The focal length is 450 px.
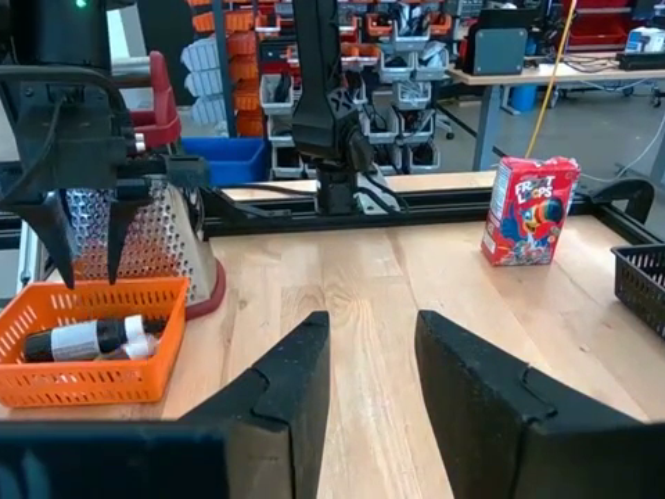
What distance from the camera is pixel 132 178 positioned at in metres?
0.316

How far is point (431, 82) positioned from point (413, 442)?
207.0cm

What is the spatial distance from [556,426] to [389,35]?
2199mm

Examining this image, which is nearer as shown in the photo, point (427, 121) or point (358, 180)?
point (358, 180)

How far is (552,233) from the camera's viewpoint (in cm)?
50.6

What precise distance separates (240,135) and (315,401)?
269.7 centimetres

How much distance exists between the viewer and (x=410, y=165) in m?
2.298

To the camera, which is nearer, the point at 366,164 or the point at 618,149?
the point at 366,164

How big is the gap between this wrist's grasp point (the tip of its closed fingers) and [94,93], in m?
0.270

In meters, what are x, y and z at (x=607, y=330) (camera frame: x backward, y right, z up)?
(-0.427, 0.263, -0.077)

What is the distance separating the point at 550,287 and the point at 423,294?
14.1cm

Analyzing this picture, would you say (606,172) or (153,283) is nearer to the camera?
(153,283)

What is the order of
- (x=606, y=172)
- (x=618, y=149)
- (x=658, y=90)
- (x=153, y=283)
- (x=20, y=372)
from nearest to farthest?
1. (x=20, y=372)
2. (x=153, y=283)
3. (x=606, y=172)
4. (x=618, y=149)
5. (x=658, y=90)

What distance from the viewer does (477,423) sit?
0.071 m

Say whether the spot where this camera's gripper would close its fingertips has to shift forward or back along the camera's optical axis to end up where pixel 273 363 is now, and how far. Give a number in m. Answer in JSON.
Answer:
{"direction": "back", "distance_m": 0.034}

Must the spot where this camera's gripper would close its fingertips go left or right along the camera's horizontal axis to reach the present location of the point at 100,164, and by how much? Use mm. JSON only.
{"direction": "left", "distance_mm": 151}

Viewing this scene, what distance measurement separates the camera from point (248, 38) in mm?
2280

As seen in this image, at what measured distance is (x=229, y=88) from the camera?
97.37 inches

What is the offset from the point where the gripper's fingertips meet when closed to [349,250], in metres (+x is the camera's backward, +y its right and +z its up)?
(-0.457, 0.012, 0.018)

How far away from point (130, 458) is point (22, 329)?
0.436m

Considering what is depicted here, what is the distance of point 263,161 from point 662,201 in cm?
233.9

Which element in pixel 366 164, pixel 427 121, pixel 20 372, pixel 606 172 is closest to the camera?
pixel 20 372

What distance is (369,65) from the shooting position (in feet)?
6.736

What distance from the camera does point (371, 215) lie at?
0.615 meters

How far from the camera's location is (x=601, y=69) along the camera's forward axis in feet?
7.066

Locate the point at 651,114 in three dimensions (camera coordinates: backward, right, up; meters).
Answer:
(-4.142, 2.954, 1.250)

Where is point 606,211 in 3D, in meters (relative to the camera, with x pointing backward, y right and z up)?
(-0.619, 0.378, 0.053)
